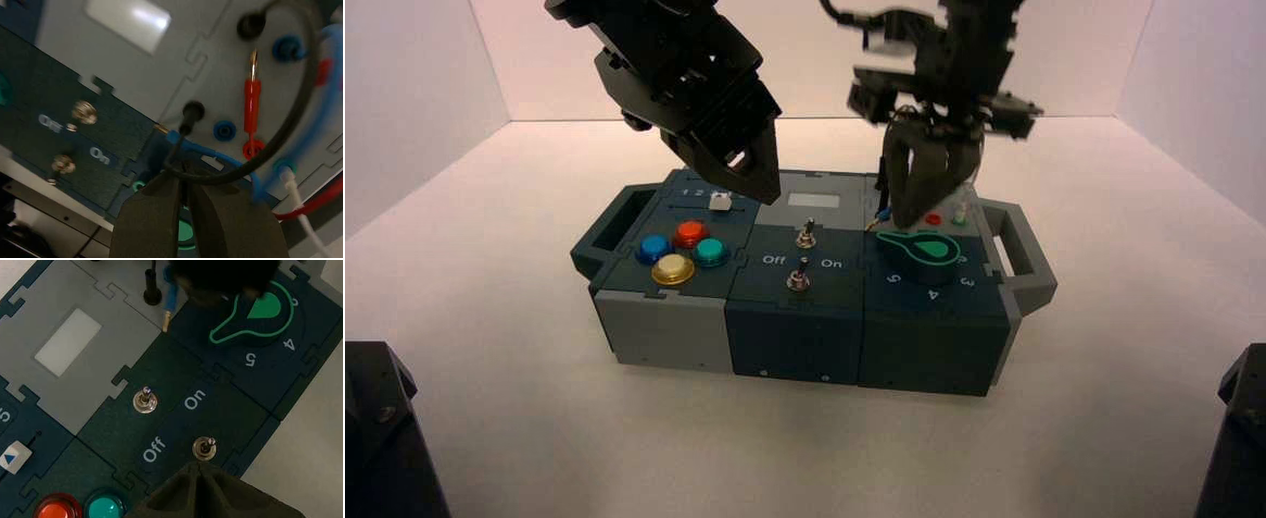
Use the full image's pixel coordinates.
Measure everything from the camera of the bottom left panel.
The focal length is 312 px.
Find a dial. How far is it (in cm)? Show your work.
Pixel: (263, 309)
Edges: (210, 338), (292, 302)
Apparent size = √((292 - 210)² + (338 - 302)²) = 90 px
Actual size ≈ 6.1 cm
Depth = focal length · actual size / apparent size = 312 · 6.1 / 90 = 21.1 cm
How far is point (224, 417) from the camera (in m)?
0.225
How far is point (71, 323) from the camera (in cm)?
23.3
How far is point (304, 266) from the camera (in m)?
0.238
